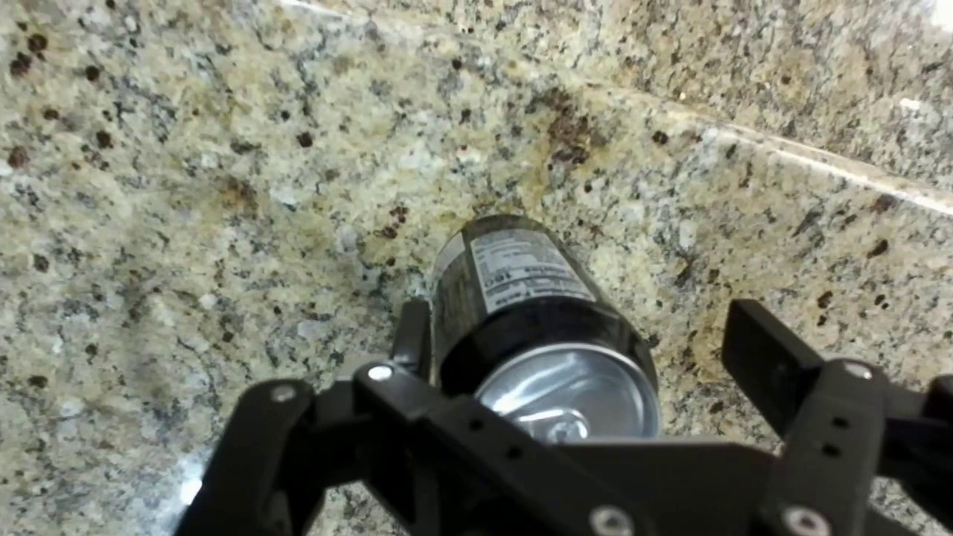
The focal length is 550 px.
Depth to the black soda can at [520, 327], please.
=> I'd estimate 6.0 inches.
